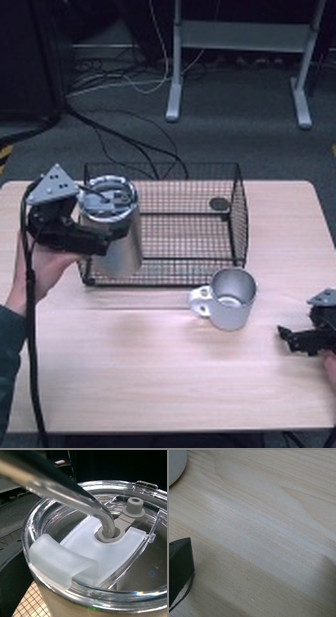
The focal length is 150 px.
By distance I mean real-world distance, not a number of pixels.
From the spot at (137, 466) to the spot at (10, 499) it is 1.86 metres.
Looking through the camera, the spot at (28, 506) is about 2.05 metres away.
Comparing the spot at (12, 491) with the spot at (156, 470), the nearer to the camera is the spot at (156, 470).
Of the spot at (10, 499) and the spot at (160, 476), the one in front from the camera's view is the spot at (160, 476).
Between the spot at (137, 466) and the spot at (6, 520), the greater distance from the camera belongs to the spot at (6, 520).
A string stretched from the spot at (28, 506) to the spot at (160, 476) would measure 1.66 metres.
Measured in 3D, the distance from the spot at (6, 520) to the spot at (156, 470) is 1.64 metres.
